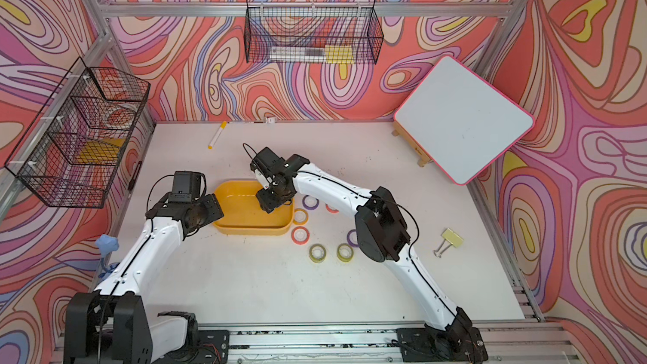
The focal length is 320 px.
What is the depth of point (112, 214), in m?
1.012
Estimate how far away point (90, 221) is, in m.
0.894
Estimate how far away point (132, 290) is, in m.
0.438
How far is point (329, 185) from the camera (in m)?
0.669
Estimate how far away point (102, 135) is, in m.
0.944
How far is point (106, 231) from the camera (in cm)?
98.0
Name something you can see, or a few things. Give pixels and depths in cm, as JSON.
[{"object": "blue cloth", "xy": [107, 244], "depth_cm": 67.0}, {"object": "yellow item in left basket", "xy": [101, 150], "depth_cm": 72.5}]
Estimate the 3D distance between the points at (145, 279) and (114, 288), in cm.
4.2
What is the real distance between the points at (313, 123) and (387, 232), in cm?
69.5
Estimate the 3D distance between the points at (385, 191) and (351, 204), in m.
0.074
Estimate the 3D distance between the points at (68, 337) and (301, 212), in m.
0.661
